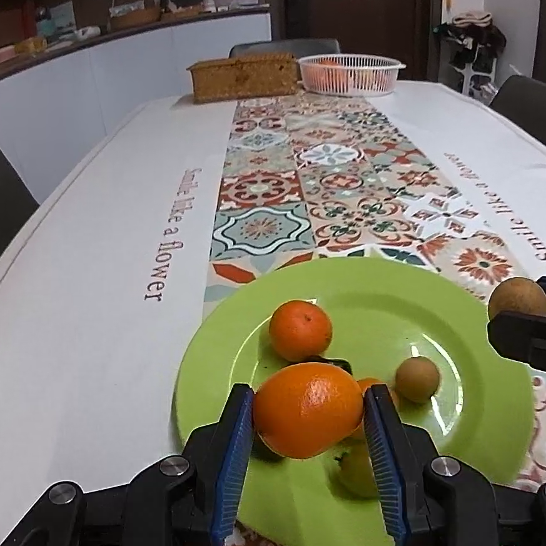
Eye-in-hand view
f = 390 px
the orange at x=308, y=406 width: 3 centimetres
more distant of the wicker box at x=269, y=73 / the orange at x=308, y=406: The wicker box
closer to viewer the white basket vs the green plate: The green plate
